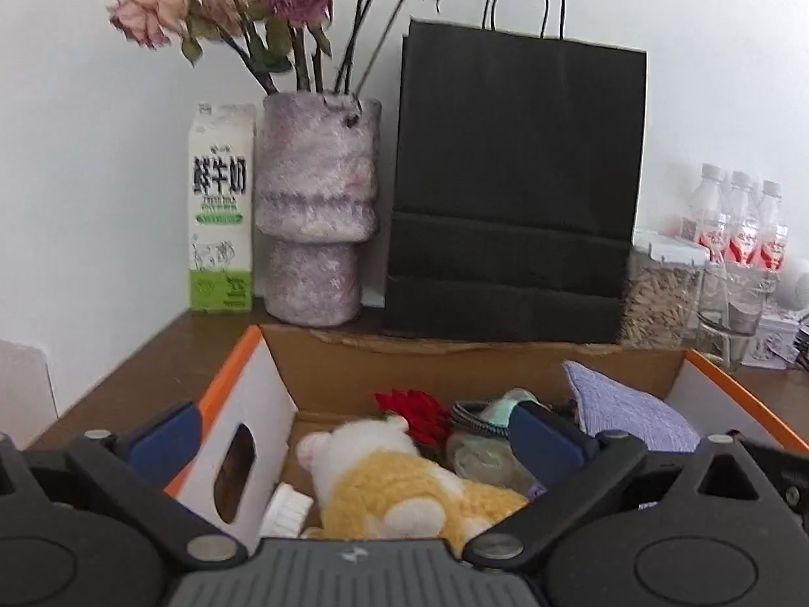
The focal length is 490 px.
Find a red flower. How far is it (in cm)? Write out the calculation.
Position in the image: (413, 407)
Opposite edges: (391, 390), (447, 438)
Size in the image = √((447 − 391)² + (438 − 390)²) = 74 px
Actual size ≈ 4.6 cm
Distance = focal length × actual size ÷ size in the image = 490 × 4.6 ÷ 74 = 30.5 cm
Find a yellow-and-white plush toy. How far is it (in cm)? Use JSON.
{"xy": [394, 479], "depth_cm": 18.3}
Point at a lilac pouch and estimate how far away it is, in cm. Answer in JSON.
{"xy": [628, 414], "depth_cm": 23.0}
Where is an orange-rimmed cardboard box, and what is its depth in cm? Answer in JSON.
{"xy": [491, 355], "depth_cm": 32.4}
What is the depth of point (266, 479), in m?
0.255
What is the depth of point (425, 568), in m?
0.055
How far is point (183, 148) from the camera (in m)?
0.602
